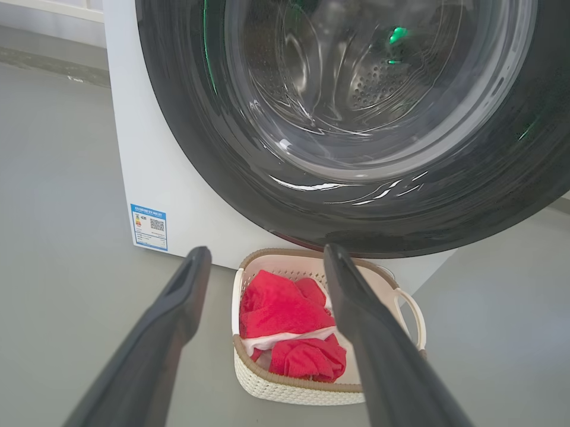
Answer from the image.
The range from the camera to pixel (510,400) is 22.8 in.
From where the picture was taken, pixel (182,247) is about 22.0 in away.
The camera sees pixel (70,181) at a depth of 24.4 in.
The range from the camera to pixel (119,212) is 23.6 in.
From the viewpoint of this photo, pixel (440,322) is 26.8 in away.
